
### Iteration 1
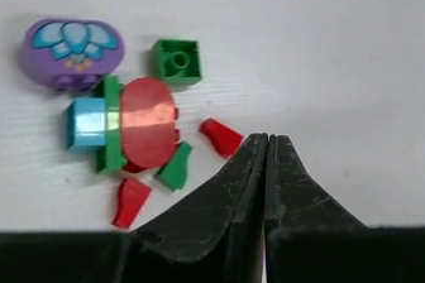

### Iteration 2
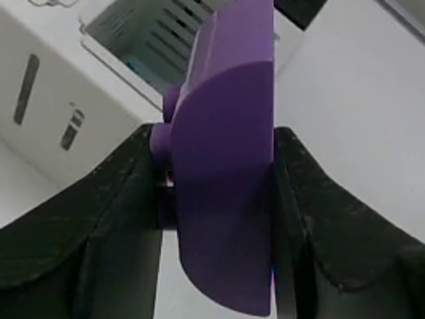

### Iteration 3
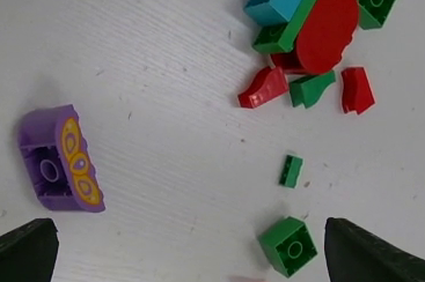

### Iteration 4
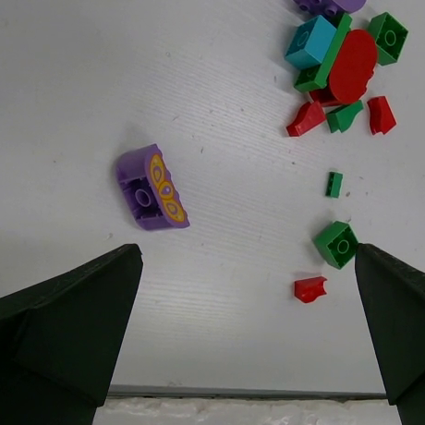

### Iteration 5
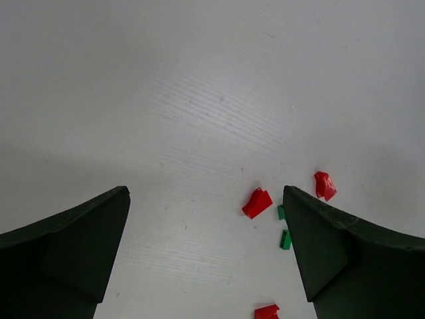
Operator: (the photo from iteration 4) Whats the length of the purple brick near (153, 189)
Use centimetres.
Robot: Estimated 5.8 centimetres.
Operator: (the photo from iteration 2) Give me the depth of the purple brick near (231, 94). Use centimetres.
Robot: Estimated at 11.1 centimetres.
